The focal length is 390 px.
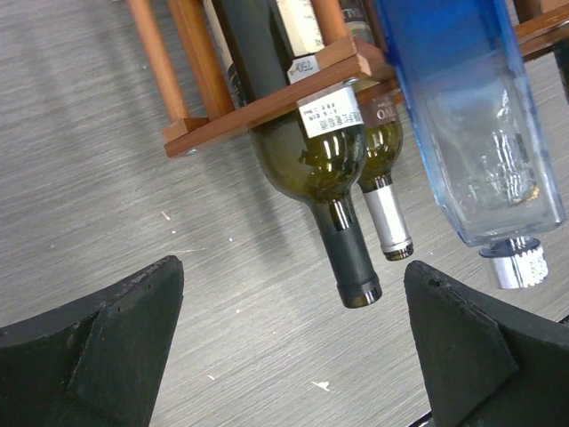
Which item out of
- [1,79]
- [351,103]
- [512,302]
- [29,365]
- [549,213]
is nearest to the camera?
[29,365]

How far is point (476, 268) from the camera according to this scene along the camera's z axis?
18.70 inches

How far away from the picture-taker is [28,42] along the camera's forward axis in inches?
13.73

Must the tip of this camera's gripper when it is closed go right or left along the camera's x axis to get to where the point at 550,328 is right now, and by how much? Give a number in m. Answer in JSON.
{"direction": "right", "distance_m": 0.052}

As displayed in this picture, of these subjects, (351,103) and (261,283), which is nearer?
(351,103)

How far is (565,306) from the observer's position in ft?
1.69

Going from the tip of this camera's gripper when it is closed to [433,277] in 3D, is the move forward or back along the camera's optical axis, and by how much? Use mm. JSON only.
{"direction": "back", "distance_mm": 34}

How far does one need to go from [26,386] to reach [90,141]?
0.34 metres

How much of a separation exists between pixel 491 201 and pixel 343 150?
8.9 centimetres

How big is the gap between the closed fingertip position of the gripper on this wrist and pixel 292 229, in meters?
0.26

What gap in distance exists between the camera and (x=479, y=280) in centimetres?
47.6

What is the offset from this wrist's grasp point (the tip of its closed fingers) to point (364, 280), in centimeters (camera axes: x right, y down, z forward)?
(5.1, 2.7, 10.8)

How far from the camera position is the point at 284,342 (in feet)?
1.34

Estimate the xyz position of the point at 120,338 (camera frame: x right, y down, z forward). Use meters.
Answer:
(-0.042, 0.032, 0.099)

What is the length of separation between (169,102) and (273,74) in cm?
6.4

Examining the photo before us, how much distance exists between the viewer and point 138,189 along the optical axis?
37.2cm

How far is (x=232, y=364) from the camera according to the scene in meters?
0.39

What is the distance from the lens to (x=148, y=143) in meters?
0.38

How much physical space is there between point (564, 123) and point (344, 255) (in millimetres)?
468

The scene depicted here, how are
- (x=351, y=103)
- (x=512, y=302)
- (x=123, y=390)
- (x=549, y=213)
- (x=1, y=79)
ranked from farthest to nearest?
(x=512, y=302) → (x=1, y=79) → (x=351, y=103) → (x=549, y=213) → (x=123, y=390)

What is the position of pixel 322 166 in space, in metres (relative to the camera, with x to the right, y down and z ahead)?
(0.024, -0.029, 0.238)

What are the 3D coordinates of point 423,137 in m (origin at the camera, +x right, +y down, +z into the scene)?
(0.078, -0.042, 0.212)

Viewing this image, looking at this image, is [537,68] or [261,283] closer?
[261,283]

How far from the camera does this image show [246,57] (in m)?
0.23

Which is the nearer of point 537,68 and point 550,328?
point 550,328

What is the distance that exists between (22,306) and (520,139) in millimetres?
404

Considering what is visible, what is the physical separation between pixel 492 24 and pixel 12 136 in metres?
0.38
